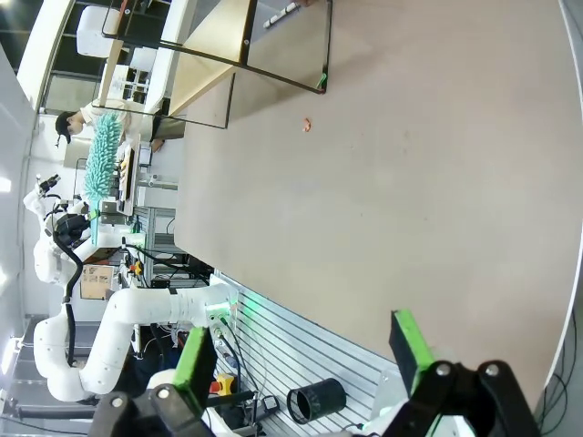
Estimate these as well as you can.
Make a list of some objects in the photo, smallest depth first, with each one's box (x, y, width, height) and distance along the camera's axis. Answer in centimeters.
- black cylinder: [287, 379, 59, 45]; 62.2 cm
- black cylinder: [206, 391, 48, 17]; 70.0 cm
- small orange object: [210, 373, 25, 23]; 98.8 cm
- white chair: [129, 47, 28, 26]; 308.3 cm

